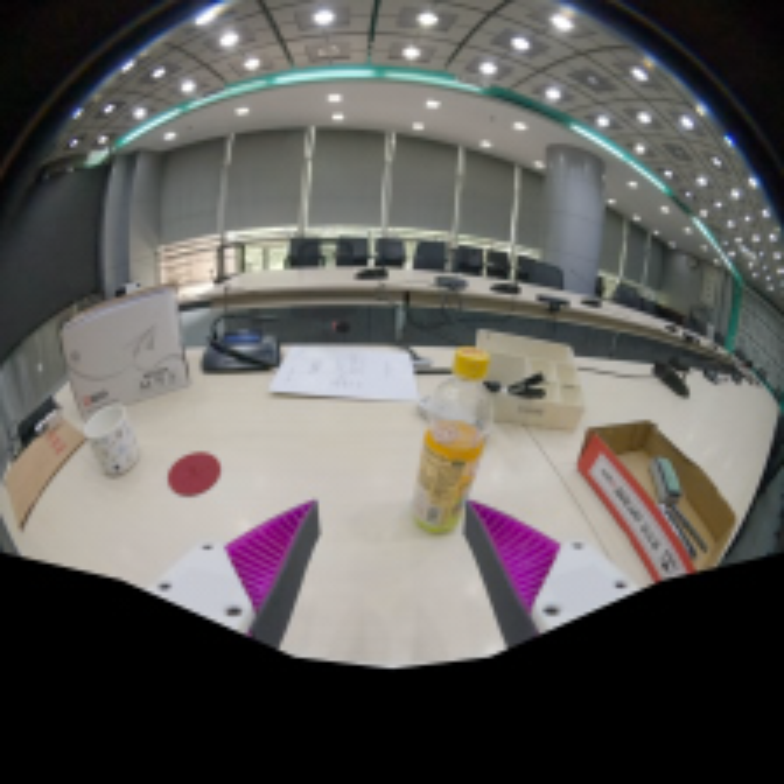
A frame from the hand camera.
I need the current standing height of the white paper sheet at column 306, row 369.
2.0 cm
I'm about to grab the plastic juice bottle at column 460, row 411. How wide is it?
5.5 cm
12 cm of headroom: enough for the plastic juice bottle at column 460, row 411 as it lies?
No
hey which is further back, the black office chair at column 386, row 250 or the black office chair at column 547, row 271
The black office chair at column 386, row 250
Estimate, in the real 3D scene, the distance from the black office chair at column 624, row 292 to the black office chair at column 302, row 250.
485.6 cm
